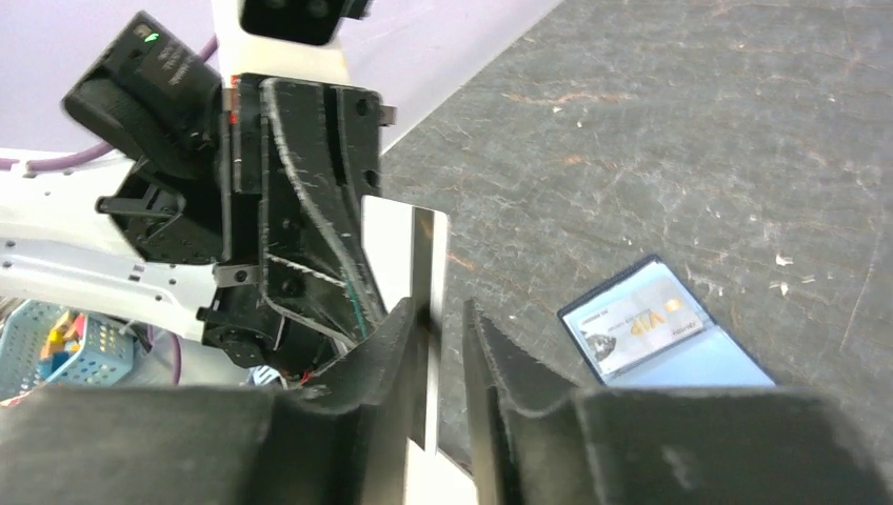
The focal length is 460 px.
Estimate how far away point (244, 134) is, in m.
0.190
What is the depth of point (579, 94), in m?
0.572
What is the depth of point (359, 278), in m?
0.174
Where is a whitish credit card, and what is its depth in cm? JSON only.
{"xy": [649, 320], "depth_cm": 37.1}
